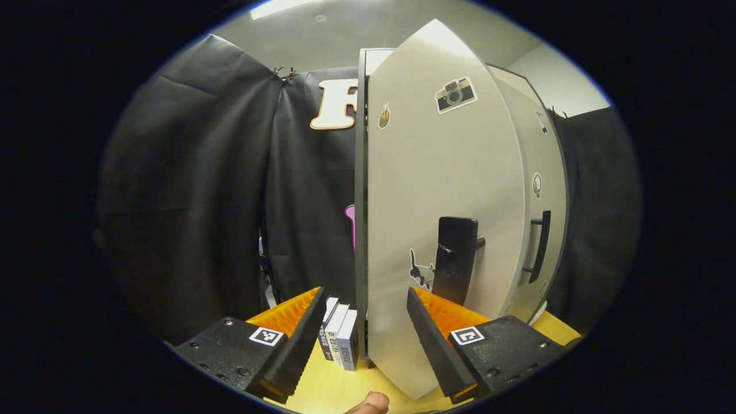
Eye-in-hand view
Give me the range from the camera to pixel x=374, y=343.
0.310 m
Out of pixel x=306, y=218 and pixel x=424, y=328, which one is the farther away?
pixel x=306, y=218
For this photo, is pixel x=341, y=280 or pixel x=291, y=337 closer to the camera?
pixel x=291, y=337
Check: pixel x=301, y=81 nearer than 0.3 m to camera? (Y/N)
N
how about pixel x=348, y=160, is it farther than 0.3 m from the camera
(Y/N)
Y
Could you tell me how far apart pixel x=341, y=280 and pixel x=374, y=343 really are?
0.406 m
